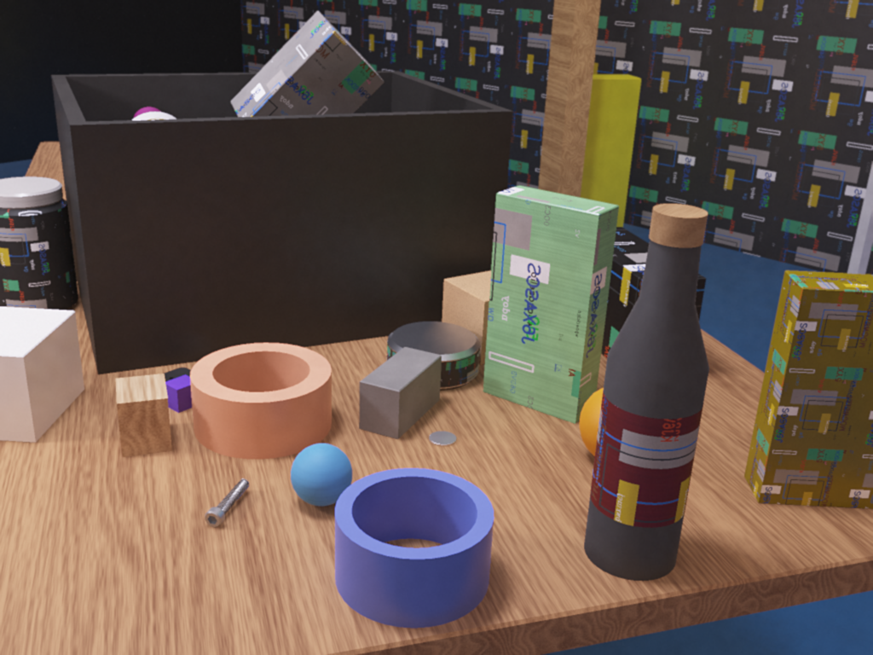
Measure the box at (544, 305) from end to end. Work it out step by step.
Actual span ≈ 18.4 cm
Endpoints: (532, 408), (558, 193)
Apparent span = √((558 − 532)² + (408 − 193)²) = 217 px
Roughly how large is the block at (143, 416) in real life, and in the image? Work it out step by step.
Actual span ≈ 5.9 cm
Endpoints: (139, 376), (147, 453)
Apparent span = √((147 − 139)² + (453 − 376)²) = 77 px
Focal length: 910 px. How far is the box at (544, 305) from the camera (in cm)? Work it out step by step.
Distance = focal length × actual span / apparent span = 910 × 18.4 / 217 = 77.2 cm
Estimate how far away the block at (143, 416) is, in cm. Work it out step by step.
Distance = focal length × actual span / apparent span = 910 × 5.9 / 77 = 69.7 cm
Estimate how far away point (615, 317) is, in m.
0.860
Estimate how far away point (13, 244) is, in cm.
87.9
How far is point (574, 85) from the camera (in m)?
2.661
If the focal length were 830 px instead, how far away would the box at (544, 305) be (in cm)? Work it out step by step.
Distance = focal length × actual span / apparent span = 830 × 18.4 / 217 = 70.4 cm
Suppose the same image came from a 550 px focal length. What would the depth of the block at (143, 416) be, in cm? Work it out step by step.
Distance = focal length × actual span / apparent span = 550 × 5.9 / 77 = 42.1 cm
